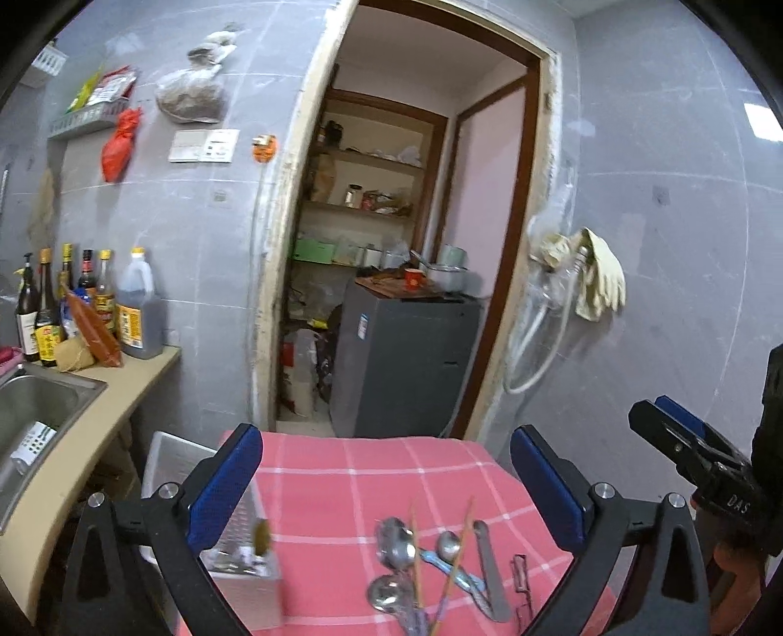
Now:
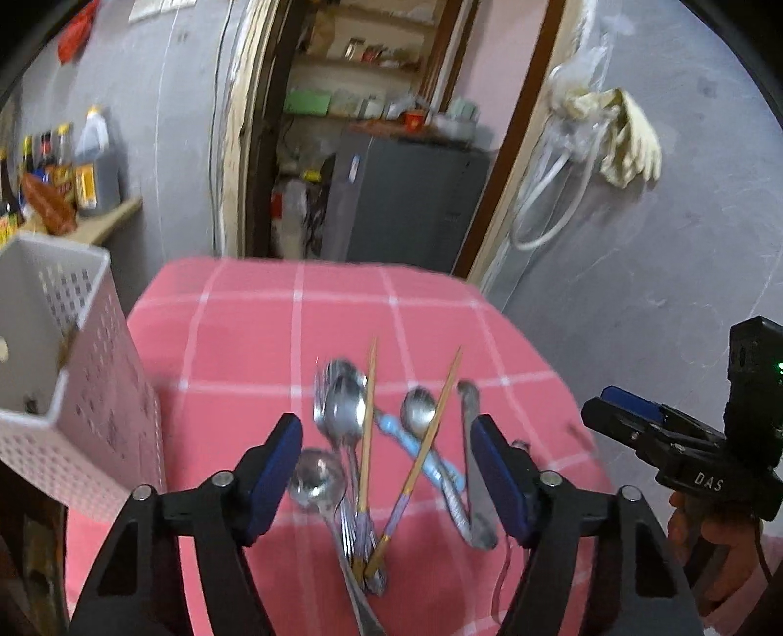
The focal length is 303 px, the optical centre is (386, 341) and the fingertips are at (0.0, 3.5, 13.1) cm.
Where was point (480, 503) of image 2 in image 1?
[497, 593]
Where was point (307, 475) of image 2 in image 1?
[382, 591]
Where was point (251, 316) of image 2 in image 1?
[320, 488]
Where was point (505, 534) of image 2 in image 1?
[516, 611]
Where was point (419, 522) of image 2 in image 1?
[457, 612]
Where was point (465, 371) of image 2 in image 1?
[477, 514]
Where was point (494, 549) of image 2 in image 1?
[509, 622]
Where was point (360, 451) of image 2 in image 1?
[413, 573]
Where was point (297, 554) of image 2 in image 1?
out of view
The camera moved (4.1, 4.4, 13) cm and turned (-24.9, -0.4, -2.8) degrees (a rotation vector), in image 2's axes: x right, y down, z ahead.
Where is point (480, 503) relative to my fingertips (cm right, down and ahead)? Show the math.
Match in image 1: (497, 593)
Lens distortion: too large to triangulate
Estimated depth ≈ 18.9 cm
Right of the camera ≈ 6.8 cm
Down from the camera ≈ 11.8 cm
Offset = (right, down, depth) - fingertips = (6.8, 11.8, 18.9) - (0.0, 3.5, 13.1) = (6.8, 8.3, 5.8) cm
If I closed now, would that point be between the fingertips? no
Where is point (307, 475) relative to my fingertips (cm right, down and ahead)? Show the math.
Match in image 1: (382, 591)
Lens distortion: significant, but it mostly cancels in the depth
Corrected for the turn = (382, 591) rotated by (24.9, 0.4, 2.8) degrees = (378, 420)
Parallax in x = 378 - 307 = 71 px
Pixels from centre = 378 - 386 = -8 px
Depth = (focal length · move right - pixels from centre · move ahead) / parallax = (303 · 4.1 - (-8) · 13) / 71 = (1242.3 - (-104)) / 71 = 1346.3 / 71 = 19.0 cm
Right of the camera ≈ -5.5 cm
Down from the camera ≈ 9.2 cm
Offset = (right, down, depth) - fingertips = (-5.5, 9.2, 19.0) - (0.0, 3.5, 13.1) = (-5.5, 5.7, 5.9) cm
If I closed now, would that point be between the fingertips? no
